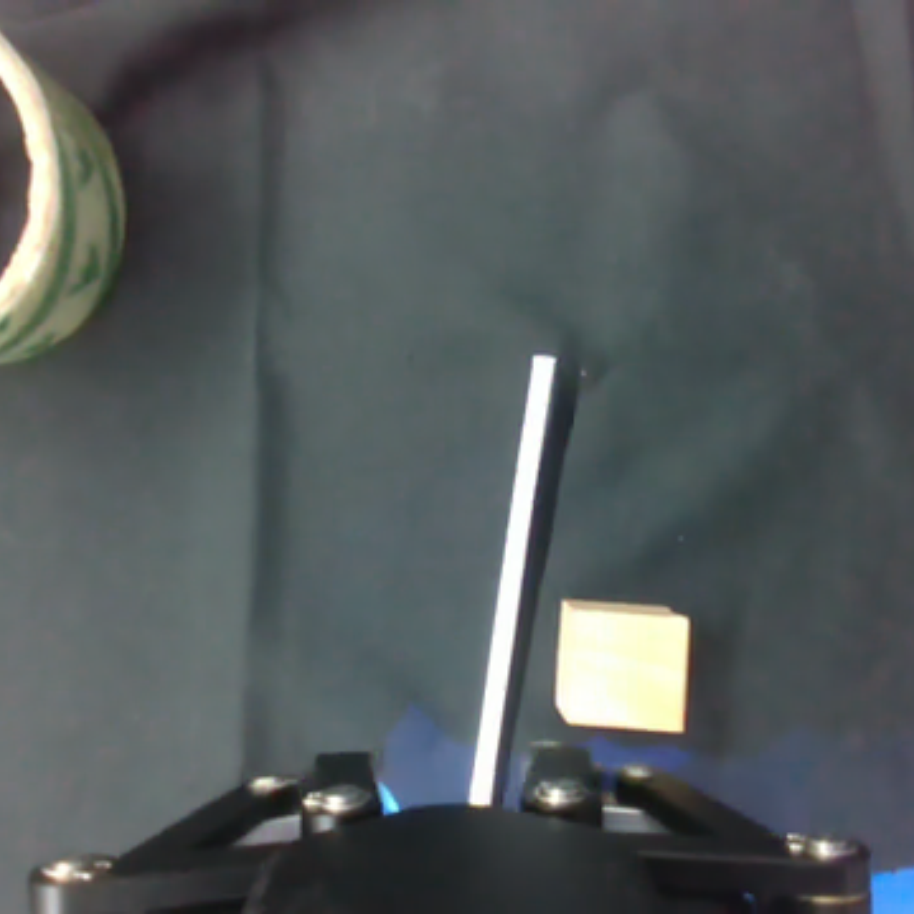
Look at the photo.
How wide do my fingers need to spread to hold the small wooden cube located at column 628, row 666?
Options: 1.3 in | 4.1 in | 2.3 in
1.3 in
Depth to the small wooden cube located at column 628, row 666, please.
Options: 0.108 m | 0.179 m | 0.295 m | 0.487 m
0.295 m
